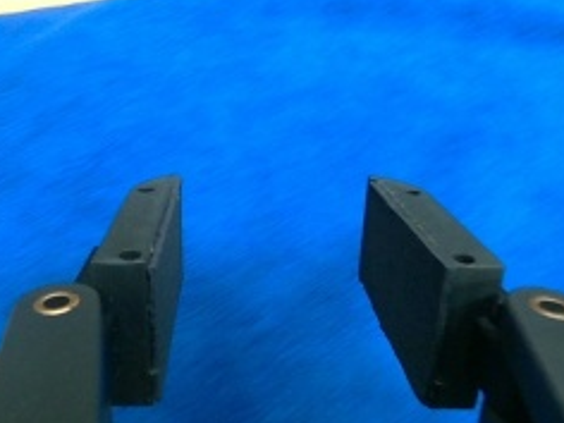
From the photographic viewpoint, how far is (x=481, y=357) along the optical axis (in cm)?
7.8

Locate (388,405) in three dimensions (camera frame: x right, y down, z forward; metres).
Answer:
(0.026, 0.049, 0.137)

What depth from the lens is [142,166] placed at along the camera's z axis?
0.539ft

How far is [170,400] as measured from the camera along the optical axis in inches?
5.06

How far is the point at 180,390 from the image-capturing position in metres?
0.130

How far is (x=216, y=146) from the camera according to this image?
0.173m

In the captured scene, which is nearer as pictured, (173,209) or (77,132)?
(173,209)

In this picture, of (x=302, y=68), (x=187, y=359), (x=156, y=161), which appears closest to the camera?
(x=187, y=359)

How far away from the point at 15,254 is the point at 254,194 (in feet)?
0.241

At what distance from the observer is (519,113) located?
0.201m

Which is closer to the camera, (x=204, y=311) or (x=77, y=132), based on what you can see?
(x=204, y=311)

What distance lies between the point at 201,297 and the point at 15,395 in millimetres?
92

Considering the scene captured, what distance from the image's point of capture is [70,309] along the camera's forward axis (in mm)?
66

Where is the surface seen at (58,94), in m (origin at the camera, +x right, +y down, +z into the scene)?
(-0.079, -0.041, 0.173)

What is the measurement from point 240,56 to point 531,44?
0.123 meters

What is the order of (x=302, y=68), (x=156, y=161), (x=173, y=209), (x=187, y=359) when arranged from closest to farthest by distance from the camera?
(x=173, y=209), (x=187, y=359), (x=156, y=161), (x=302, y=68)

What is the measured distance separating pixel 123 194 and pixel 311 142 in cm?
6.6

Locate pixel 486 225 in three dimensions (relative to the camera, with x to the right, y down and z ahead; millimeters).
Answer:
(63, 4, 170)

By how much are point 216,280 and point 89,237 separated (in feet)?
0.130

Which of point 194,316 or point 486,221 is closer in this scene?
point 194,316

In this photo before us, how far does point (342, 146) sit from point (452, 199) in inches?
1.54

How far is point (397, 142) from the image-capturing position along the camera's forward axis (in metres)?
0.185

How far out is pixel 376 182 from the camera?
0.105m
